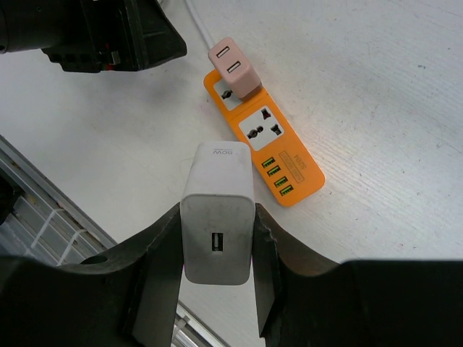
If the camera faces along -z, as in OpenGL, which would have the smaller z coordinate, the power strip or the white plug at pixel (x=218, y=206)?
The power strip
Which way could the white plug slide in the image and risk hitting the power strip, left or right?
Right
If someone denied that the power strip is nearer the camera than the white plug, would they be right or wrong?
Right
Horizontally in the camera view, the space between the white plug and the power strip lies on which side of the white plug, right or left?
Right
